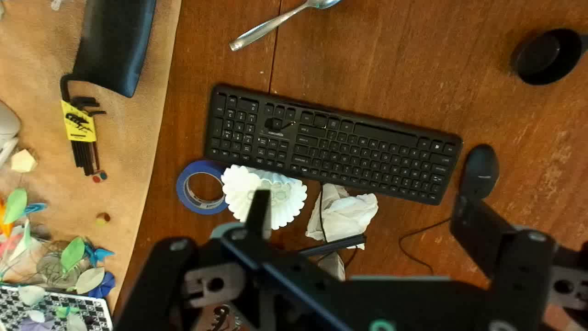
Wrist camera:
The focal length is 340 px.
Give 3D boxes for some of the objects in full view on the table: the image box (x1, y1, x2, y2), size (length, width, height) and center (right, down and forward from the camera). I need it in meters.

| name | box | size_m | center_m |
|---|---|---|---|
| black keyboard | [205, 85, 463, 205] | [0.444, 0.138, 0.024] | [0.066, -0.035, 0.607] |

